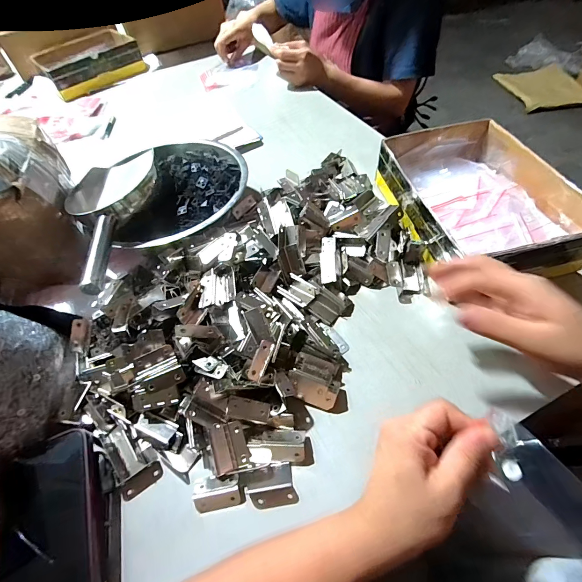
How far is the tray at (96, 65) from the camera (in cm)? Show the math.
Edges: (41, 74), (136, 39)
Actual span ≈ 27.4 cm
Span in pixels = √((136 − 41)² + (74 − 39)²) = 101 px
Focal length ≈ 340 px
Depth = focal length × actual span ÷ span in pixels = 340 × 27.4 ÷ 101 = 92.2 cm
